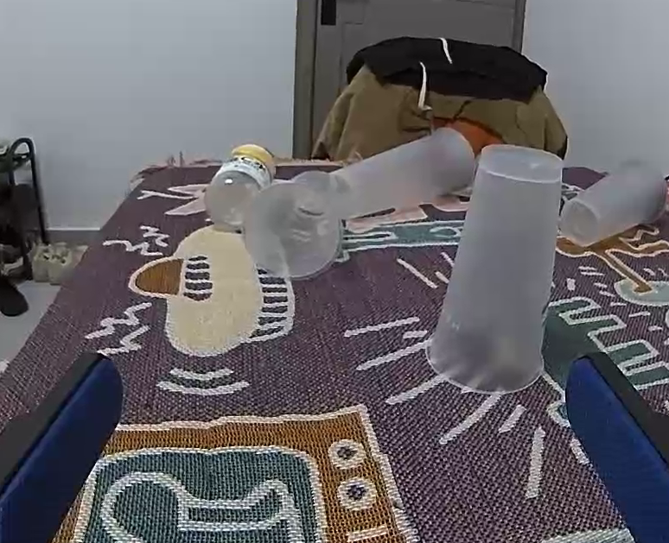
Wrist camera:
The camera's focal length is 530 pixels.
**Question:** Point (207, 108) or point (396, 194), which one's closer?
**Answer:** Point (396, 194).

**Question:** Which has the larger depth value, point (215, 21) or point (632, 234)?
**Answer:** Point (215, 21).

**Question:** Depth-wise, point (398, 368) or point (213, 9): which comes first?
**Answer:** Point (398, 368).

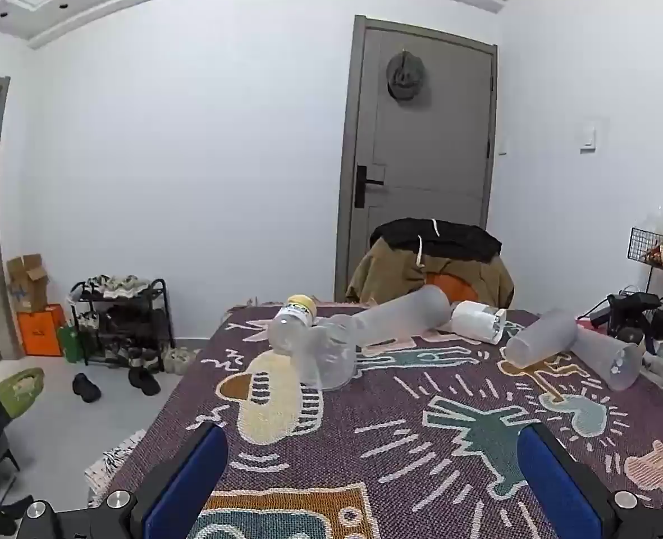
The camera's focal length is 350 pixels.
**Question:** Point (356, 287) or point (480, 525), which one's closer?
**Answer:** Point (480, 525).

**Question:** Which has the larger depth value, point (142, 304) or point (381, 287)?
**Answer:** Point (142, 304).

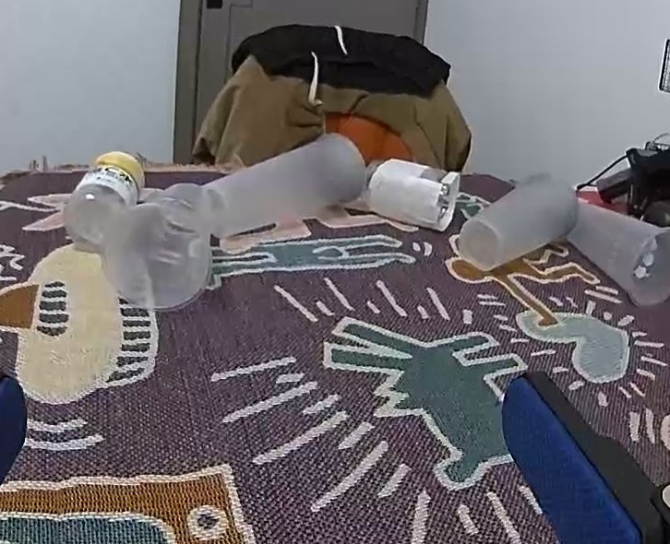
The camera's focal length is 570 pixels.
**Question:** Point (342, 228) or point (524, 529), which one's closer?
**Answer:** Point (524, 529).

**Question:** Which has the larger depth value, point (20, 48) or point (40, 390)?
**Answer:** Point (20, 48).

